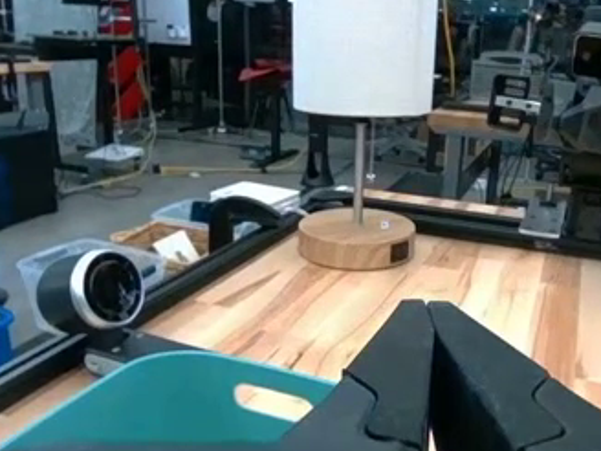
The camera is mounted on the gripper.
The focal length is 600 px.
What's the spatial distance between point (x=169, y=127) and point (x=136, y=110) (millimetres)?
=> approximately 679 mm
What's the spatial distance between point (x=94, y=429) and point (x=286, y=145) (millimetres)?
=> approximately 5181 mm
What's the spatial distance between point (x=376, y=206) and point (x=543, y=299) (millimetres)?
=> approximately 330 mm
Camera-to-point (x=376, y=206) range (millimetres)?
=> approximately 860 mm
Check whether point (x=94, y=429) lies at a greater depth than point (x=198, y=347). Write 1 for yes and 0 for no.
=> 0
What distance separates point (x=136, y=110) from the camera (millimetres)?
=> approximately 5433 mm
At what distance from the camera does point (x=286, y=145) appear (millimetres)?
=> approximately 5423 mm
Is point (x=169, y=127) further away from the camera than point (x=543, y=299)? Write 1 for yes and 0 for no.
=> 1
